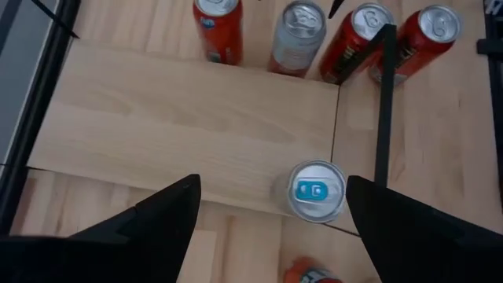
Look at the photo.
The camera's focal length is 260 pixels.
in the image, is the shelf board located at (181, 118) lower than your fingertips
No.
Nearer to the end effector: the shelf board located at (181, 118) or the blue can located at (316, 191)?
It's the blue can.
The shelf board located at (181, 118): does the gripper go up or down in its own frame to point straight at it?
Move the gripper down.
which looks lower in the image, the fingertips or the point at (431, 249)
The point at (431, 249) is lower in the image.
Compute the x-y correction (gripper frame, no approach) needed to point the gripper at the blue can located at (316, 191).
It's 41 mm right and 52 mm down.
